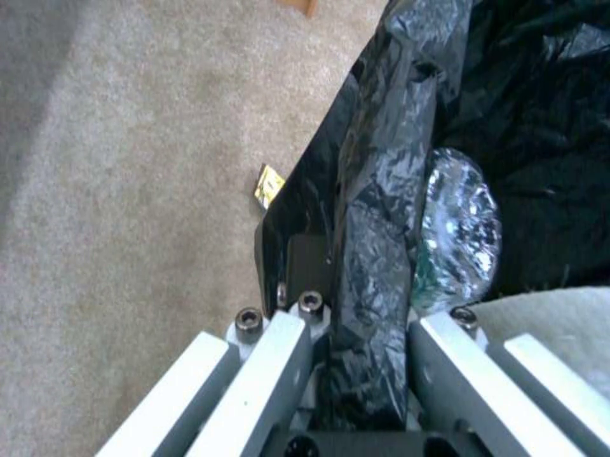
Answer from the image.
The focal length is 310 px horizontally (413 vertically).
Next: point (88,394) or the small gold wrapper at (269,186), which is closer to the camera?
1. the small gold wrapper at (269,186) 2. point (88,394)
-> 2.
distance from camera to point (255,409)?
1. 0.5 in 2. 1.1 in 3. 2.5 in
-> 3.
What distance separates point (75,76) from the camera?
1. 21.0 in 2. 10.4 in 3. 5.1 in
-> 1.
